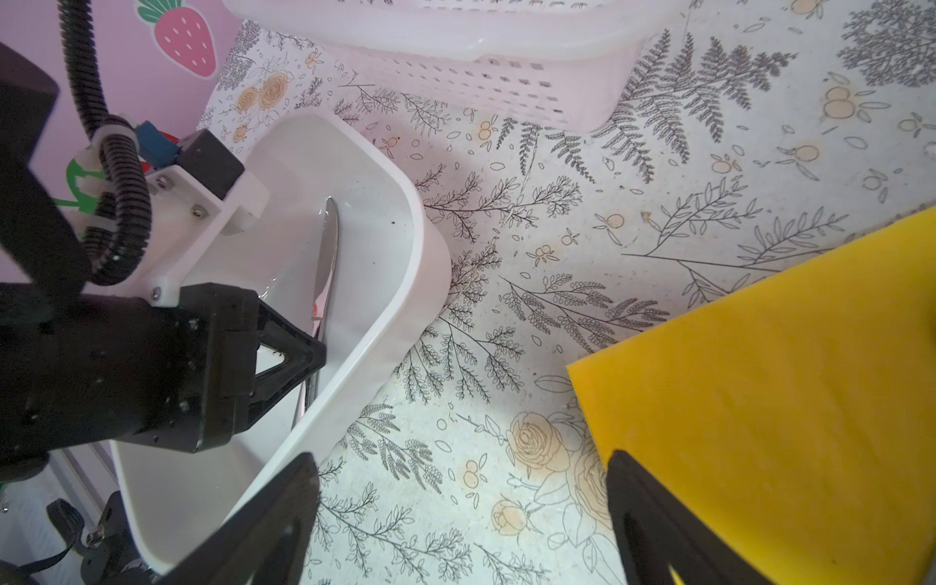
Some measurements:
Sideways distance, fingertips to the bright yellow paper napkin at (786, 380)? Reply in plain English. The off-center distance of the bright yellow paper napkin at (786, 380) from the gripper centerline is 14.2 cm right.
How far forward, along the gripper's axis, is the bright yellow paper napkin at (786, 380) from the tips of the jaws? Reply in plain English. The approach-axis offset between the TCP and the bright yellow paper napkin at (786, 380) is 4.7 cm.
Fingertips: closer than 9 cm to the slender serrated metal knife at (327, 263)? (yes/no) no
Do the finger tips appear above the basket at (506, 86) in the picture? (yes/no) No.
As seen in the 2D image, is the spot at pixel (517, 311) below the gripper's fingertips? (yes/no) No.
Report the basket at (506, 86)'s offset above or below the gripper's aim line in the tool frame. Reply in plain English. The gripper-frame vertical offset from the gripper line to the basket at (506, 86) comes out to 9.7 cm up.
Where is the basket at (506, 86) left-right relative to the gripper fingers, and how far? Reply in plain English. To be in line with the basket at (506, 86), the fingertips should slide 2.5 cm right.
